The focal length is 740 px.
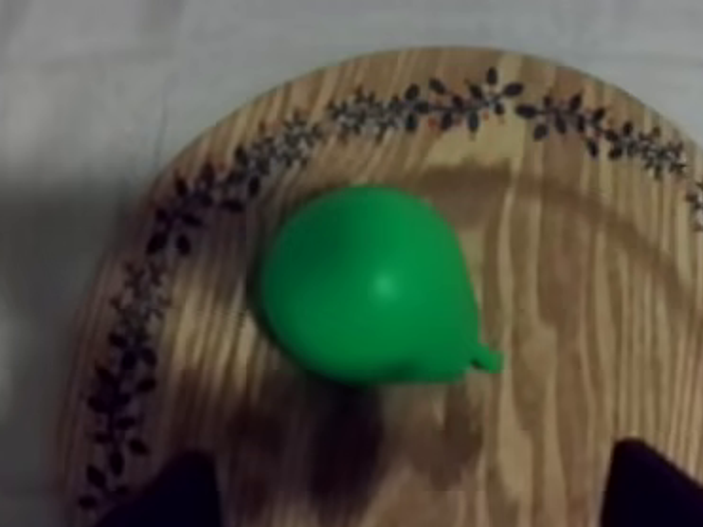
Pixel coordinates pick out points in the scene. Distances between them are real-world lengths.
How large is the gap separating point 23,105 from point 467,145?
0.186 meters

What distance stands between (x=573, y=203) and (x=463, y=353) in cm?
8.4

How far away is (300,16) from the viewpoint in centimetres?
29.8

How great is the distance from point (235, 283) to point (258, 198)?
3.3 cm

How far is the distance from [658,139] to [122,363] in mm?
236

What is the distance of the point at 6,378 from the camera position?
0.876 feet

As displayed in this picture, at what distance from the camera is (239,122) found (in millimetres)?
277

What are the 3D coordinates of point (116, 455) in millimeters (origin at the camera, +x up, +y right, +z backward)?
(-73, -90, -264)

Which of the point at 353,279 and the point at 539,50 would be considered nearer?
the point at 353,279

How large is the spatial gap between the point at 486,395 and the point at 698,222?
119mm

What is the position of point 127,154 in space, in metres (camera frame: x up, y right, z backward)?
(0.043, -0.089, -0.281)

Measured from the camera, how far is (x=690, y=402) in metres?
0.286

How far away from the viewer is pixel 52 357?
0.269 metres

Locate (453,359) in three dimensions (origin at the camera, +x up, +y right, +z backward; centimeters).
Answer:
(-3.3, 3.6, -25.4)

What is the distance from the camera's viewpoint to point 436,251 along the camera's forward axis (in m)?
0.247

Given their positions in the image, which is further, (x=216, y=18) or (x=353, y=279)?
(x=216, y=18)

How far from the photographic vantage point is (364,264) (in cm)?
23.9

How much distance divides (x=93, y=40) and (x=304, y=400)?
0.568 feet

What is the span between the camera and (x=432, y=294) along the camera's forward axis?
0.244 m

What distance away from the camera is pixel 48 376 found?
268mm
